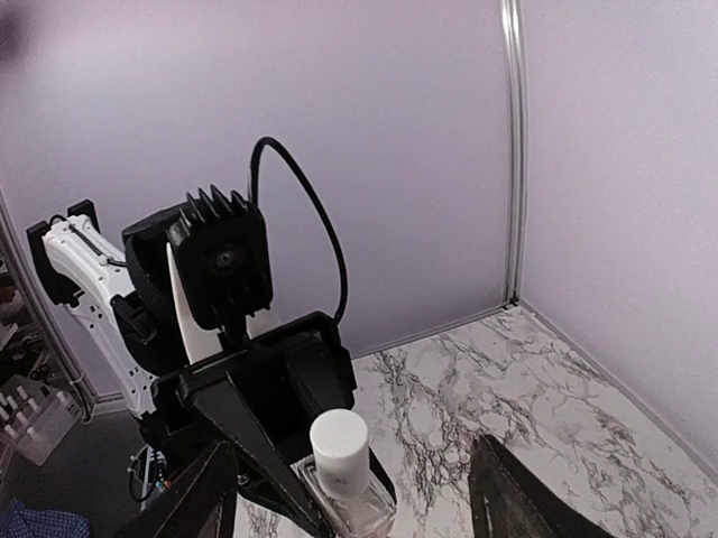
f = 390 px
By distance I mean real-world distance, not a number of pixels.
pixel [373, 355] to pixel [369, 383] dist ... 8 cm.
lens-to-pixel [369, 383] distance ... 70 cm.
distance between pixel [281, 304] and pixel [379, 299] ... 21 cm.
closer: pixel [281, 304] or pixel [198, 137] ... Pixel [198, 137].
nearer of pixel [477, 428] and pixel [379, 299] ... Pixel [477, 428].
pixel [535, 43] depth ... 62 cm.
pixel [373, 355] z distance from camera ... 77 cm.
